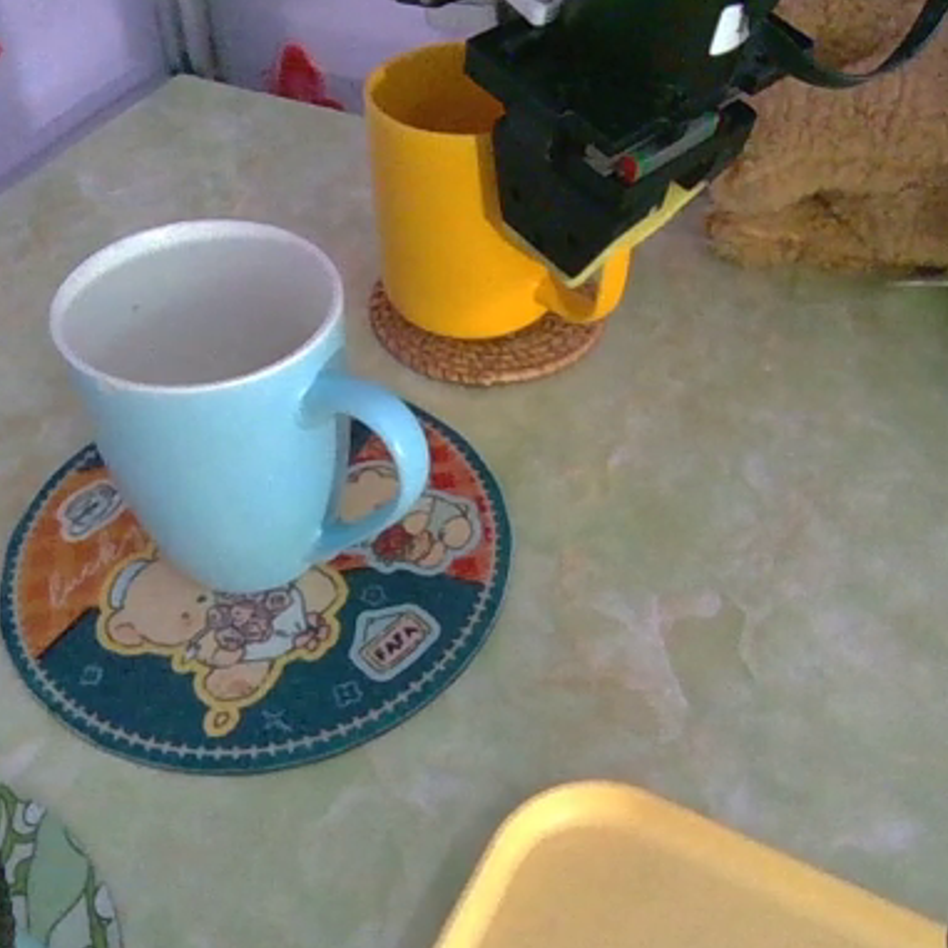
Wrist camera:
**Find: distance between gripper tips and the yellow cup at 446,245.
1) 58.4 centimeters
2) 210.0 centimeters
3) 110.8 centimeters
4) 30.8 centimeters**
4

